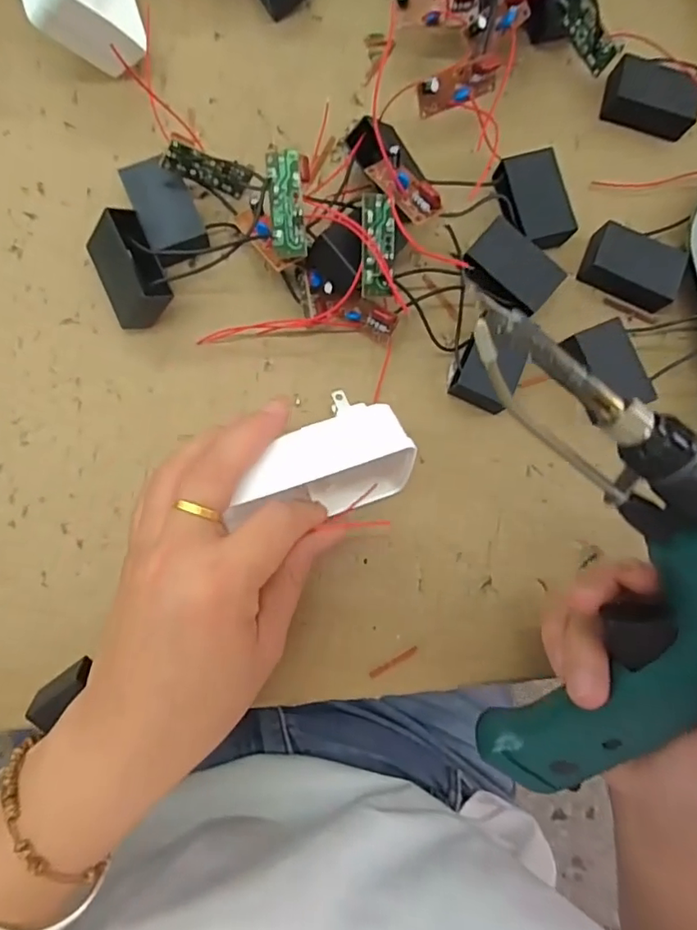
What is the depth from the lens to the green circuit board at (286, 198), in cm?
24.4
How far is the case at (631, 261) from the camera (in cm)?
28.9
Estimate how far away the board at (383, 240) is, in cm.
24.8
